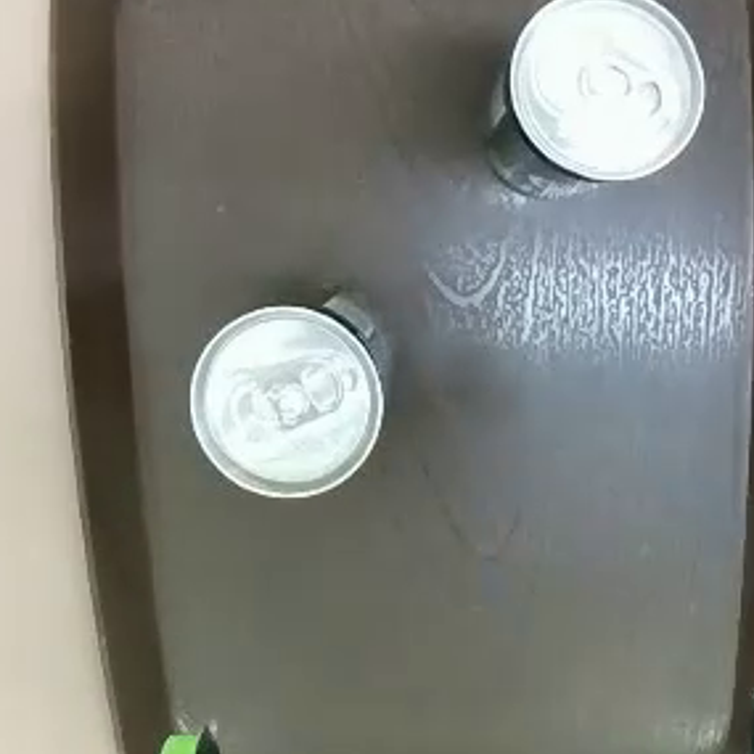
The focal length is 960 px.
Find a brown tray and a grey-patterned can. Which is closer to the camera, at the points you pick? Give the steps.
Brown tray: pixel (427, 596), depth ≈ 39.1 cm
Grey-patterned can: pixel (287, 398), depth ≈ 25.2 cm
Depths: 25.2 < 39.1
Answer: grey-patterned can
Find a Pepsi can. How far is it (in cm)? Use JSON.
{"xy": [607, 88], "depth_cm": 23.6}
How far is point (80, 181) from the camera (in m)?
0.334
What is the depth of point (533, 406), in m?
0.374
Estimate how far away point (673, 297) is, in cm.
36.5
